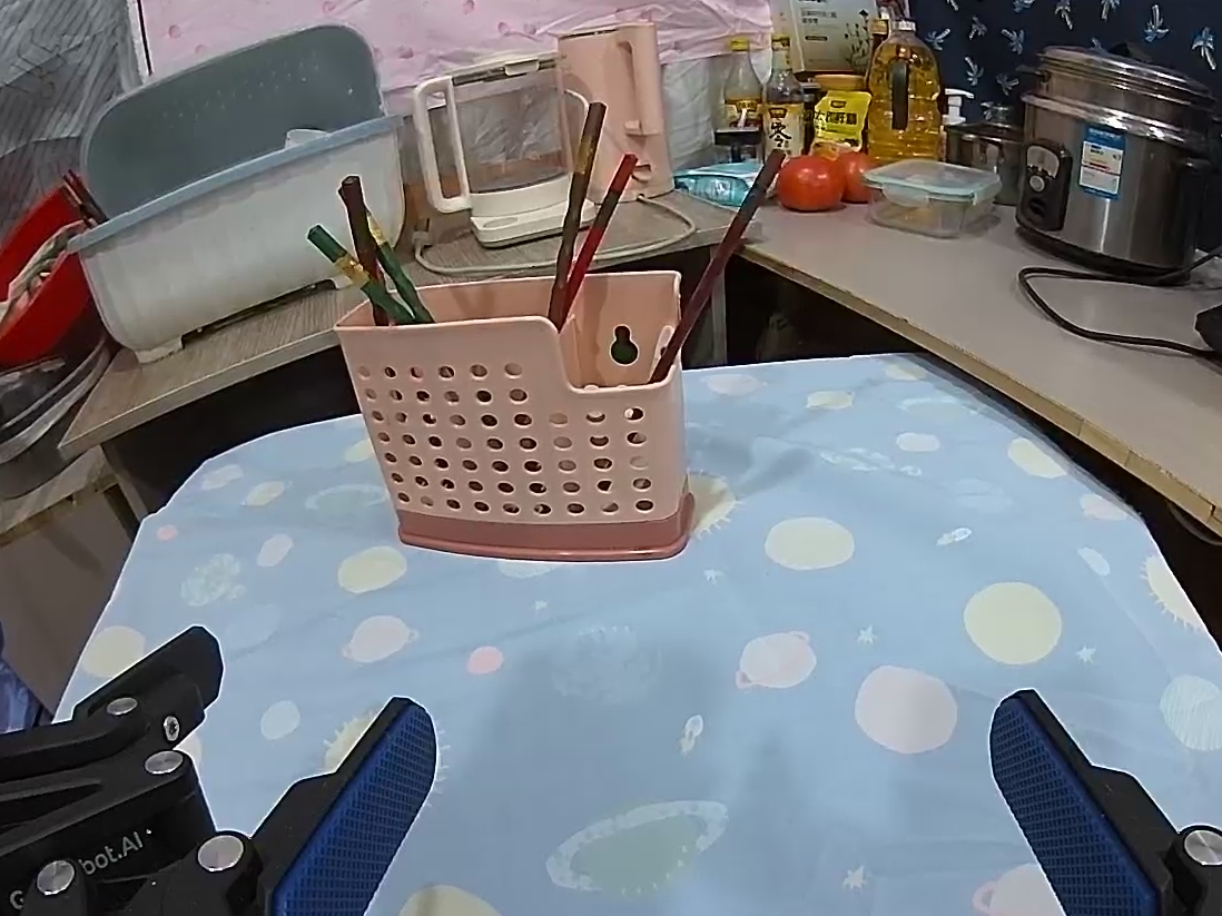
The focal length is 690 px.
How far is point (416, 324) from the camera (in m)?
0.321
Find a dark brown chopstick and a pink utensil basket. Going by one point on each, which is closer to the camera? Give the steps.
Dark brown chopstick: pixel (762, 184), depth ≈ 31.0 cm
Pink utensil basket: pixel (515, 441), depth ≈ 34.9 cm
Compare the depths: 31.0 < 34.9
Answer: dark brown chopstick
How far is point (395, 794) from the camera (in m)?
0.094
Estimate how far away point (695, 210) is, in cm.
78.8
